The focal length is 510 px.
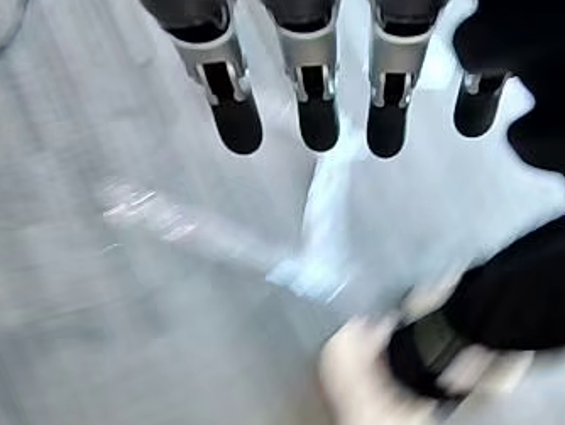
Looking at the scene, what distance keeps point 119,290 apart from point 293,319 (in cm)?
21.0

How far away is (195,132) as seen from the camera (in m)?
0.702

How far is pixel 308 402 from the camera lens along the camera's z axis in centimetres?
62.4

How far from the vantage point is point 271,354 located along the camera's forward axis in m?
0.629

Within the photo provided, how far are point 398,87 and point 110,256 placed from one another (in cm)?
52.4

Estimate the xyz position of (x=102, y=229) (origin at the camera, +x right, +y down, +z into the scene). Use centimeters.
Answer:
(-21.1, 2.0, 63.2)

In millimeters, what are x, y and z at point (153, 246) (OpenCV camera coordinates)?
(-155, 41, 638)

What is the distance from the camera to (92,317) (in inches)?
23.48

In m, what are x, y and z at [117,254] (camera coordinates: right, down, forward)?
(-0.192, 0.050, 0.626)

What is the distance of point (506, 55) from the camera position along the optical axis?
0.068m

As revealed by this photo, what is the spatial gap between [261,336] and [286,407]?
89 mm

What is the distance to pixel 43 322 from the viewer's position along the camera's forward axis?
584 mm

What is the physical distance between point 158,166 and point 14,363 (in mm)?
270

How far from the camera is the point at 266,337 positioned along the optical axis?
63.4 centimetres

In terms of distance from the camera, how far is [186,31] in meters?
0.139

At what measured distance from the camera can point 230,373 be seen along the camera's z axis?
0.610 metres

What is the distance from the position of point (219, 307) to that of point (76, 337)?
156 millimetres
